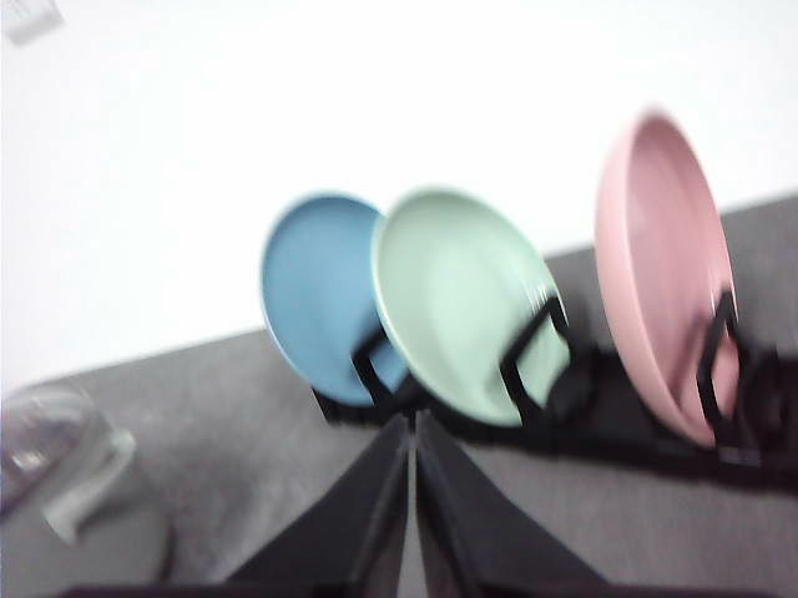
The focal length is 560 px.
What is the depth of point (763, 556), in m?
0.292
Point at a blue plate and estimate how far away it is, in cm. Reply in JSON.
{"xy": [317, 287], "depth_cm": 53.6}
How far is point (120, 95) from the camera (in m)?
0.755
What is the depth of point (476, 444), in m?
0.448
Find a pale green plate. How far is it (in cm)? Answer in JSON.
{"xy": [461, 280], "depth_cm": 48.3}
